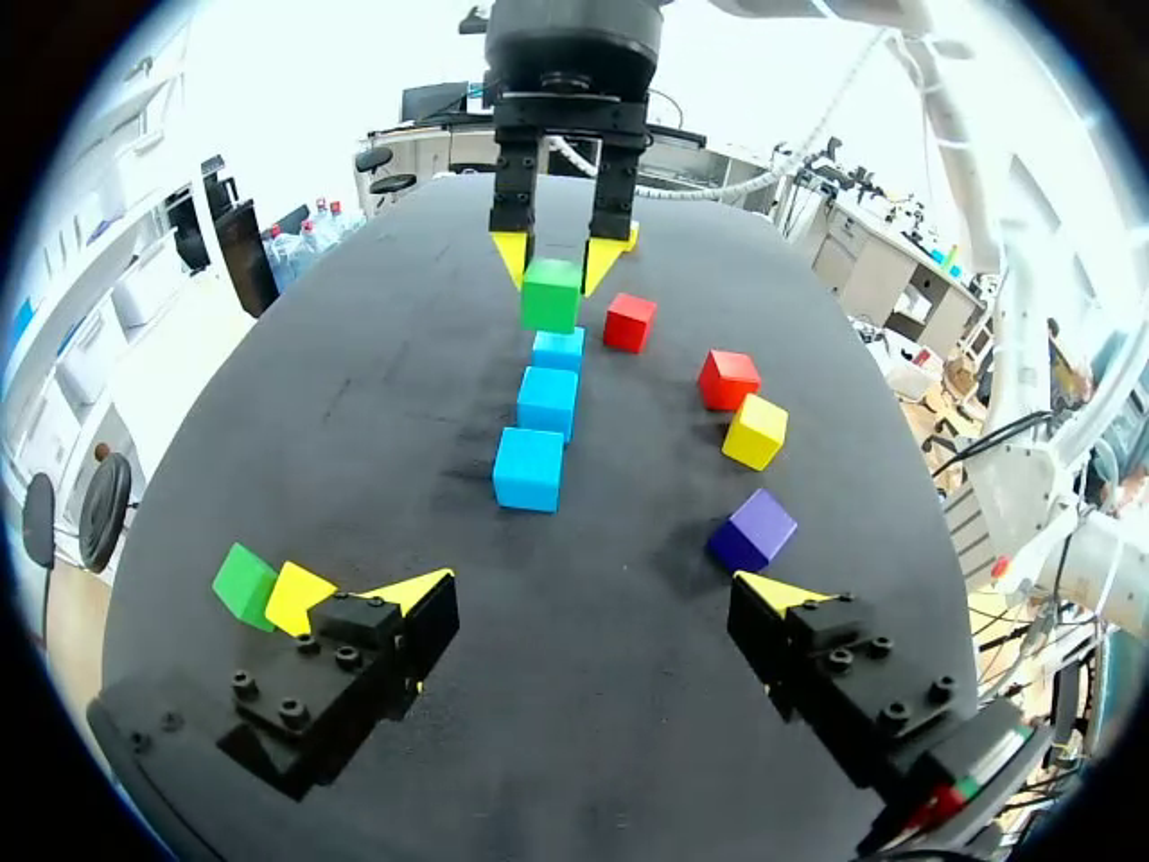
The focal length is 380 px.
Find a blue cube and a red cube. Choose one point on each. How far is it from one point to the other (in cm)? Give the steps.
Blue cube: pixel (528, 462), depth ≈ 17.5 cm
Red cube: pixel (727, 378), depth ≈ 23.1 cm
Gap across the image ≈ 12.7 cm
Depth gap = 23.1 − 17.5 = 5.6 cm
Distance = √(gap across the image² + depth gap²) = √(12.7² + 5.6²) = 13.9 cm
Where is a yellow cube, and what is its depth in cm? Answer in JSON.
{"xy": [756, 435], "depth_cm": 20.7}
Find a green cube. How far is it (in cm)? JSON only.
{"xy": [552, 282], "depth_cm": 17.8}
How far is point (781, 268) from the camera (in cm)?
45.0
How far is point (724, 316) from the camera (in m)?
0.336
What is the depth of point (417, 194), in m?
0.512
